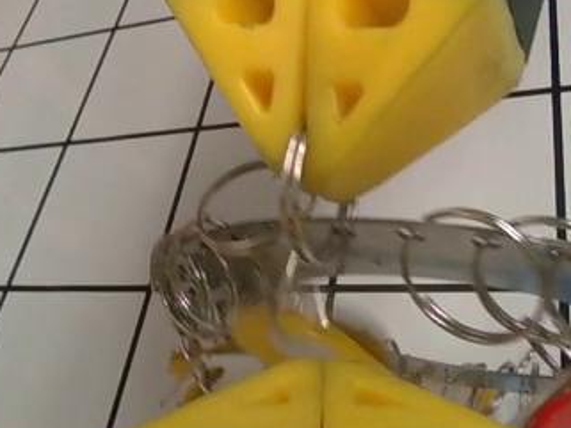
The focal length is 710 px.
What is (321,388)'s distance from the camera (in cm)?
8.4

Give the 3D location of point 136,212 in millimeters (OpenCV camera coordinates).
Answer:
(-83, -2, 398)

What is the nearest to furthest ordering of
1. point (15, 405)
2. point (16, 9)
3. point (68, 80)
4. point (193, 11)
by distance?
point (193, 11), point (15, 405), point (68, 80), point (16, 9)

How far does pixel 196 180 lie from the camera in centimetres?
39.1

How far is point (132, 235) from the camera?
391mm

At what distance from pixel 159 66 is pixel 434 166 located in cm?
21.2

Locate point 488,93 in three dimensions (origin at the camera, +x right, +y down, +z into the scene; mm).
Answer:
(31, -19, 105)

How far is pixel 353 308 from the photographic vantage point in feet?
1.028

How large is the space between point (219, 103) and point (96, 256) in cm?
11.1

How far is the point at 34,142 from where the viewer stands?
47.0 centimetres

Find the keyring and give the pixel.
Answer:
(530, 274)

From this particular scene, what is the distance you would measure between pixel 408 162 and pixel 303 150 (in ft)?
0.066

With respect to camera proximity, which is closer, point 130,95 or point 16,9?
point 130,95

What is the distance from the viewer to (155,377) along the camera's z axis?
34.0 centimetres

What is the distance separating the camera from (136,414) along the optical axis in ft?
1.097

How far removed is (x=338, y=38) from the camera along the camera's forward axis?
0.093 meters

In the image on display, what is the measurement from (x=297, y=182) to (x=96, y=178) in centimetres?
34.6

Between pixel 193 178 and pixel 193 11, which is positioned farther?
pixel 193 178
